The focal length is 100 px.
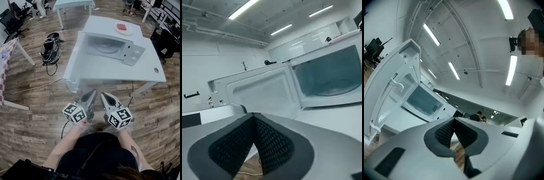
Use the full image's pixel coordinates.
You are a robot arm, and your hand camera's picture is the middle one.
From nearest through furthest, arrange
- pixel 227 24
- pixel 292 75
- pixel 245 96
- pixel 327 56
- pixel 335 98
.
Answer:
pixel 245 96 → pixel 335 98 → pixel 292 75 → pixel 327 56 → pixel 227 24

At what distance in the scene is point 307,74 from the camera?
66.2 centimetres

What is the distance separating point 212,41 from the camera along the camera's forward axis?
283.6 centimetres

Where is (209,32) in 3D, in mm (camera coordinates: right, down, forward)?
(-1915, -1709, 2506)

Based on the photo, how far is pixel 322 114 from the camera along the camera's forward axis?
42.2 cm

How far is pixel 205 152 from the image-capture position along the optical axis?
0.171 feet

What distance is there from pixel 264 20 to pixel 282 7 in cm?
99.1

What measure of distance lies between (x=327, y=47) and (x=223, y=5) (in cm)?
355.6

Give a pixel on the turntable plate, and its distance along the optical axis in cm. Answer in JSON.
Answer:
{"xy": [339, 87], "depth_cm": 51.8}

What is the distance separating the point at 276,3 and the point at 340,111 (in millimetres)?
4216

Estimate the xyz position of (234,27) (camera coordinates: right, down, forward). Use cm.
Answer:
(-142.3, -238.8, 334.3)

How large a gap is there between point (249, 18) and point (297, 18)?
2.66m

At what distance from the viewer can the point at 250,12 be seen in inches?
122.15

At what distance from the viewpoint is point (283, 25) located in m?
4.65

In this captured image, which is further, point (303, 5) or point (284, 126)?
point (303, 5)

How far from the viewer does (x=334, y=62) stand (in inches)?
23.18

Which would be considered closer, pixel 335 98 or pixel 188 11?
pixel 335 98

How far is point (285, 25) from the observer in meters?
4.62
